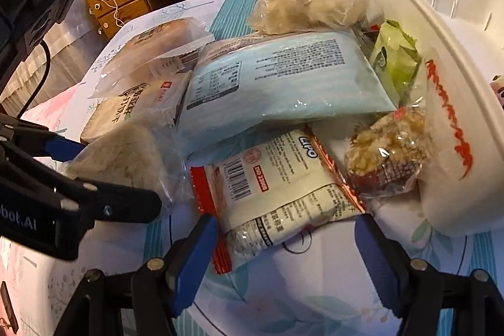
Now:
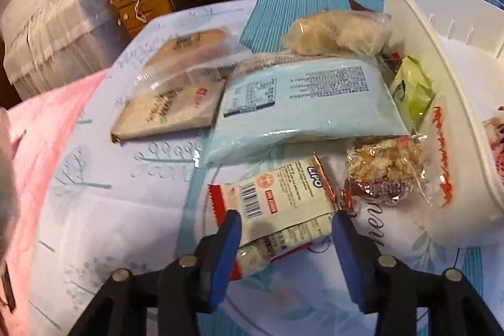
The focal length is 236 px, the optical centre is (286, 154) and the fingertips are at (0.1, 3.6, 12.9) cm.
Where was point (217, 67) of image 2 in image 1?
[177, 56]
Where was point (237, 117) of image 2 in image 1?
[200, 107]
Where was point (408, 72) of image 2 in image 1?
[388, 37]
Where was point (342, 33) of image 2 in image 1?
[311, 4]
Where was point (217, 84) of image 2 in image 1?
[182, 75]
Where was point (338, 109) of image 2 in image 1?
[310, 87]
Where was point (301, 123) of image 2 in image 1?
[269, 107]
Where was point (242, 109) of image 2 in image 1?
[205, 98]
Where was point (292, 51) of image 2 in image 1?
[260, 32]
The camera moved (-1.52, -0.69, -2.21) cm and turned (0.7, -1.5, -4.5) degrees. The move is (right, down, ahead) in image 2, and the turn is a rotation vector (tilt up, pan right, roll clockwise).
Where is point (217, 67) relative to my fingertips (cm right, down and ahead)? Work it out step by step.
Match in image 1: (177, 56)
Lens distortion: too large to triangulate
Depth ≈ 18.1 cm
Right of the camera ≈ -5.8 cm
Down from the camera ≈ -7.2 cm
From the fingertips = (right, down, depth) - fingertips = (-5.8, -7.2, 18.1) - (0.1, 3.6, 12.9) = (-5.9, -10.8, 5.2) cm
Would the fingertips close on that exact spot? no
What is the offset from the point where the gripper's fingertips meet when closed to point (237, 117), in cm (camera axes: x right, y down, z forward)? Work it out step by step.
Match in image 1: (200, 107)
Lens distortion: too large to triangulate
Depth ≈ 17.7 cm
Right of the camera = (x - centre x) · depth / focal length = (237 - 286) · 17.7 / 236 = -3.7 cm
Down from the camera = (y - centre y) · depth / focal length = (117 - 154) · 17.7 / 236 = -2.8 cm
From the fingertips = (right, down, depth) - fingertips = (-3.7, -2.8, 17.7) - (0.1, 3.6, 12.9) = (-3.8, -6.4, 4.8) cm
Would the fingertips close on that exact spot? no
